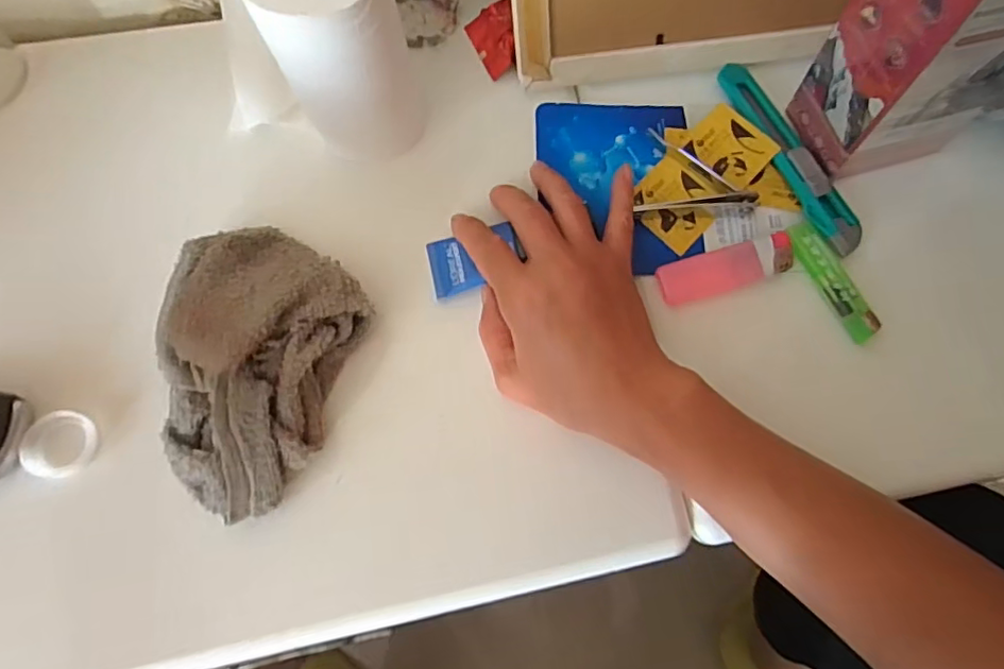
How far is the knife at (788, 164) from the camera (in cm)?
39.5
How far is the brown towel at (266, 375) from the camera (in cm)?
31.6
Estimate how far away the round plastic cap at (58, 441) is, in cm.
31.6
